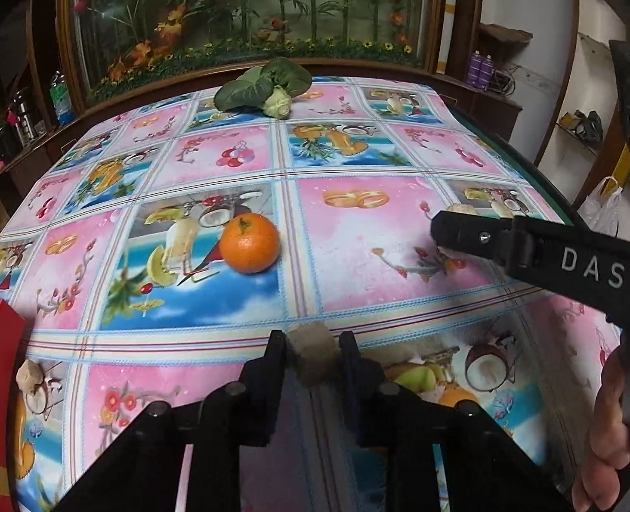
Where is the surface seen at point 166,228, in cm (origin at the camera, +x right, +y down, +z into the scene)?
(-11.5, -2.3, 18.3)

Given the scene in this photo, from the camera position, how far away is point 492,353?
12.2cm

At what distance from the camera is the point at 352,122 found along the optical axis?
33.2 cm

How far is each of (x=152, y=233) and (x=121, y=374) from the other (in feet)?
0.368

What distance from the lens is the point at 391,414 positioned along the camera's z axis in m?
0.067

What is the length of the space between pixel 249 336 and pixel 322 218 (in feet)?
0.325

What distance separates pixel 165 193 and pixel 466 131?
1.486ft

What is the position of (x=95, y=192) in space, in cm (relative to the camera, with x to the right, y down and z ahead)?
(-25.7, -7.9, 22.7)

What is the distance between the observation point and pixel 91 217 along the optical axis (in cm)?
19.6

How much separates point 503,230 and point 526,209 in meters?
0.225

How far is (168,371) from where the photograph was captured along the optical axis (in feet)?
0.370

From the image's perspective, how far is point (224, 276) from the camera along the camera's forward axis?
15.5 cm

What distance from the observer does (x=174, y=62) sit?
0.846 metres

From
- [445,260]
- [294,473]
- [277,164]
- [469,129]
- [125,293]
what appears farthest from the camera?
[469,129]

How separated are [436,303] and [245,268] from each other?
114mm

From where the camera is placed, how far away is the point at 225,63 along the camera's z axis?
0.922 m

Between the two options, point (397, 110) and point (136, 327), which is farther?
point (397, 110)

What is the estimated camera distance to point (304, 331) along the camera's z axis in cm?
11.6

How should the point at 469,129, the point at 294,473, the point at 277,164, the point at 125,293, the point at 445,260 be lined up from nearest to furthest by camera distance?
the point at 294,473 < the point at 125,293 < the point at 445,260 < the point at 277,164 < the point at 469,129

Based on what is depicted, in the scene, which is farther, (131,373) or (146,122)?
(146,122)

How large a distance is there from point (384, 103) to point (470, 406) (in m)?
0.469

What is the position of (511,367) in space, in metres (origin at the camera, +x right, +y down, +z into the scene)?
(0.117, 0.064, 0.115)

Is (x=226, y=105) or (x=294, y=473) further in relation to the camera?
(x=226, y=105)
